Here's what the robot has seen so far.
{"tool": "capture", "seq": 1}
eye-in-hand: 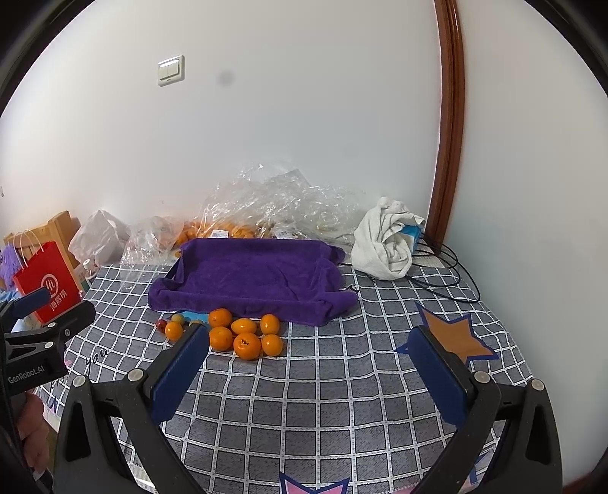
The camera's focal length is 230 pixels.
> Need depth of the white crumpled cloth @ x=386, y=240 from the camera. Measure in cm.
~49.5cm
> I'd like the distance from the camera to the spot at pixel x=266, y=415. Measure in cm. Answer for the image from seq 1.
~24.3cm
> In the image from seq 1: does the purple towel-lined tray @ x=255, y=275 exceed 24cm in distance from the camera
yes
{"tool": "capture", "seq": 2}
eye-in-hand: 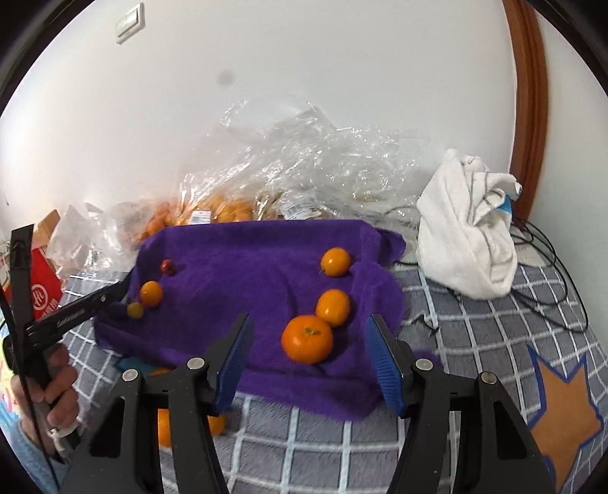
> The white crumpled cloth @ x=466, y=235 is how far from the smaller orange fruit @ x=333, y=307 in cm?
~15.1cm
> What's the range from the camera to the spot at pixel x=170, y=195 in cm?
~46.5cm
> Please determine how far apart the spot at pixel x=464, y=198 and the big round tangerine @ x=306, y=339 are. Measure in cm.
~22.0cm
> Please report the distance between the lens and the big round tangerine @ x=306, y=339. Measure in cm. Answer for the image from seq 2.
~17.4cm
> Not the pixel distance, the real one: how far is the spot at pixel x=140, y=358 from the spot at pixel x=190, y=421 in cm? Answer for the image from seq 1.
~14.9cm
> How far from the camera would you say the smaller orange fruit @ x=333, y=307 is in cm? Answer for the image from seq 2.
~20.5cm
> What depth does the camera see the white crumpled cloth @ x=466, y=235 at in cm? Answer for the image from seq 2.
~19.6cm
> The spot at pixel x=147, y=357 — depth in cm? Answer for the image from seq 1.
~29.6cm
